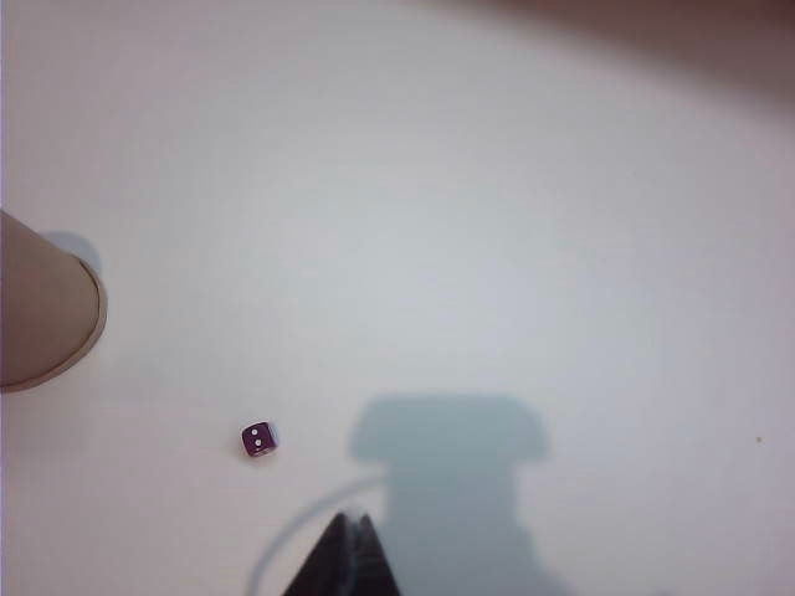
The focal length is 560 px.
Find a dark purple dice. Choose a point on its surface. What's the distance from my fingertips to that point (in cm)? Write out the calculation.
Where the fingertips would meet: pixel (351, 516), depth ≈ 9.6 cm
Dark purple dice: pixel (261, 440), depth ≈ 25.4 cm
Ahead = object depth - fingertip depth = 25.4 - 9.6 = 15.8 cm
Right of the fingertips ≈ -5.5 cm
Down from the fingertips ≈ 2.7 cm
Total distance = √(ahead² + right² + down²) = √(15.8² + (-5.5)² + 2.7²) = 16.9 cm
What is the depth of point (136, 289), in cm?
29.1
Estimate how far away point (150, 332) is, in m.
0.283
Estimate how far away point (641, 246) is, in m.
0.313
